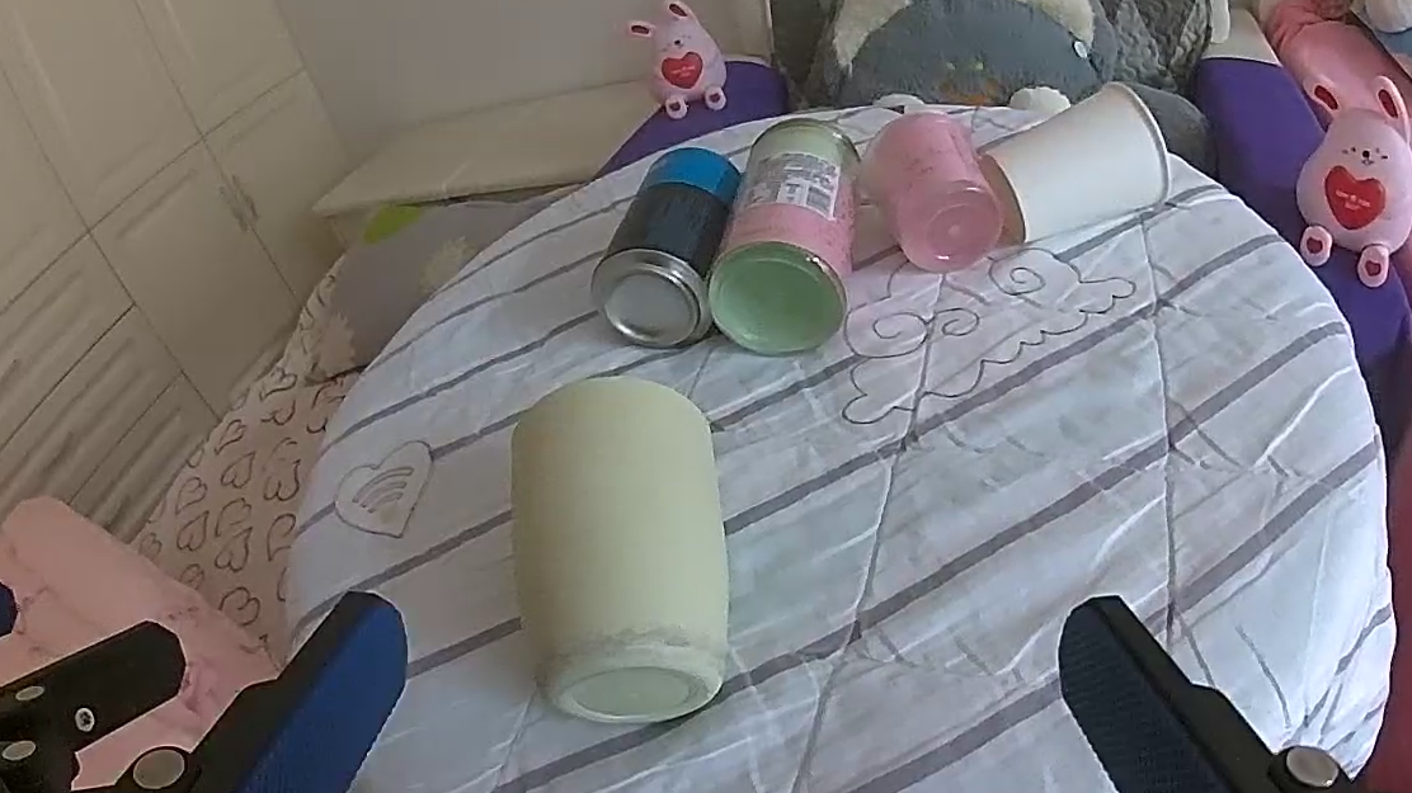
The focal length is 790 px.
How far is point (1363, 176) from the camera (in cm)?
46.2
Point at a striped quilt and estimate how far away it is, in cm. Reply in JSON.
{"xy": [1062, 528], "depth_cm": 26.1}
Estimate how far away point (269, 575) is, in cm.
99.8
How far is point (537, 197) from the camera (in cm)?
133.7
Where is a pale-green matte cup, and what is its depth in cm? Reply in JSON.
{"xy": [617, 547], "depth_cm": 23.5}
